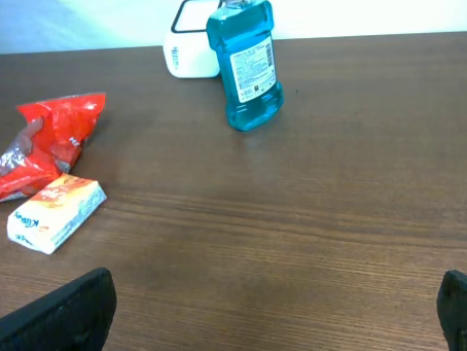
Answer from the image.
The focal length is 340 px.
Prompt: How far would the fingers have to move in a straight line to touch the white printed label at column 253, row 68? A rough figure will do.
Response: Distance is 31cm.

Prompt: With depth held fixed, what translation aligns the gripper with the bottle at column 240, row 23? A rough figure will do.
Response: Needs 4cm to the left and 6cm up to point at the bottle.

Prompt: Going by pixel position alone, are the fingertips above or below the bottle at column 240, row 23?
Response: In the image, the fingertips are below the bottle at column 240, row 23.

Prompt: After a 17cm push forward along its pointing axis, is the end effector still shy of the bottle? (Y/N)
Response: Y

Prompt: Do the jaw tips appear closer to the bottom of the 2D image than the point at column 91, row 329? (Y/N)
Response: N.

